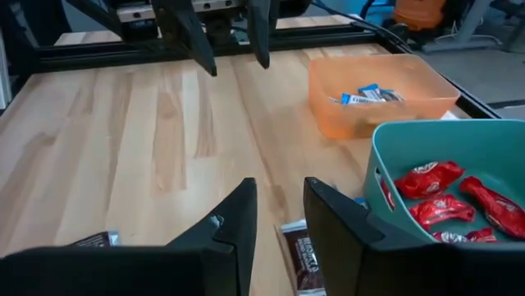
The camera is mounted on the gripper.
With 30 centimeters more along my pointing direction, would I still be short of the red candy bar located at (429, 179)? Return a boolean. False
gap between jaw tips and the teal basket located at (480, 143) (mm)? 315 millimeters in a straight line.
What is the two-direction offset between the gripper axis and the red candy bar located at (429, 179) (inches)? Go 7.2 inches right and 3.4 inches down.
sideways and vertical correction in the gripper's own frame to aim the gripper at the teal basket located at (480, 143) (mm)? It's 243 millimeters right and 49 millimeters down in the gripper's frame.
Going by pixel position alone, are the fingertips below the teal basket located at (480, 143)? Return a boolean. True.
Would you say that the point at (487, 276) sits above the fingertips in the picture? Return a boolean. False.
